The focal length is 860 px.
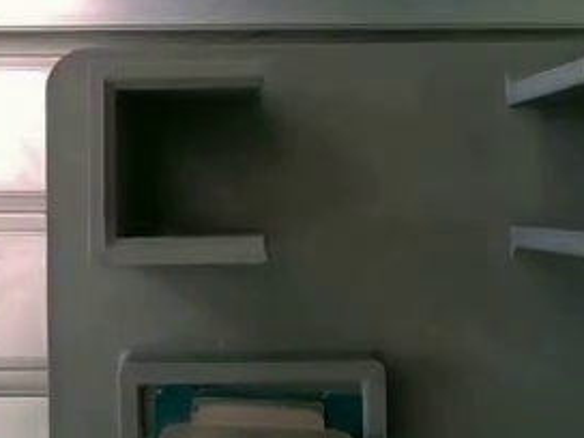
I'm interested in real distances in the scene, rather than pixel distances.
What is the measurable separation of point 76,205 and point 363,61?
0.075m

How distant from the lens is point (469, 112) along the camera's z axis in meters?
0.205

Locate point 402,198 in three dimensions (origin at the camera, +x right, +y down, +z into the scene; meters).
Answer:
(0.025, -0.005, 0.204)

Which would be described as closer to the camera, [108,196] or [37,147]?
[108,196]

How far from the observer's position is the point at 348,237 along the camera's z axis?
202mm

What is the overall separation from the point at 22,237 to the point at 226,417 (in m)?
0.064

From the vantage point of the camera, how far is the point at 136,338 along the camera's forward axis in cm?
19.7

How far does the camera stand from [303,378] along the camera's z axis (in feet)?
0.624

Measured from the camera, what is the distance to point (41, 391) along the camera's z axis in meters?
0.203

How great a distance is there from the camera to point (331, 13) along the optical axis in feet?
0.676

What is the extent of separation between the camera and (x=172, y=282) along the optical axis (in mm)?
198

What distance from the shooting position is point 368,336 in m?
0.203

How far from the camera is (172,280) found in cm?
19.7

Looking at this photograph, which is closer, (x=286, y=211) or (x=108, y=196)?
(x=108, y=196)

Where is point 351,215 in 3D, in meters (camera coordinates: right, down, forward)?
(0.013, -0.001, 0.202)

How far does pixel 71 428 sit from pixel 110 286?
0.034 meters

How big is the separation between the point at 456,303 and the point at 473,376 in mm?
17

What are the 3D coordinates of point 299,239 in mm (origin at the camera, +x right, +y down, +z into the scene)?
(1, 5, 201)

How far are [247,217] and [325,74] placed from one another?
38 millimetres

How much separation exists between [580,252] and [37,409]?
125mm
